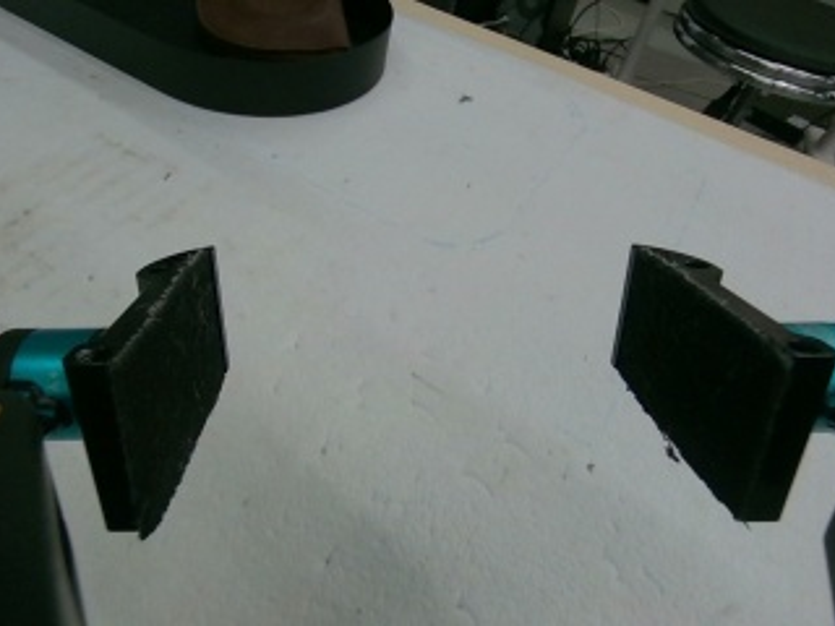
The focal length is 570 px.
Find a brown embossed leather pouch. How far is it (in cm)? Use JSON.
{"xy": [288, 27], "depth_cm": 30.3}
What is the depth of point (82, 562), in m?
0.148
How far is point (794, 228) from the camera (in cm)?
29.0
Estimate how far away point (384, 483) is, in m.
0.173
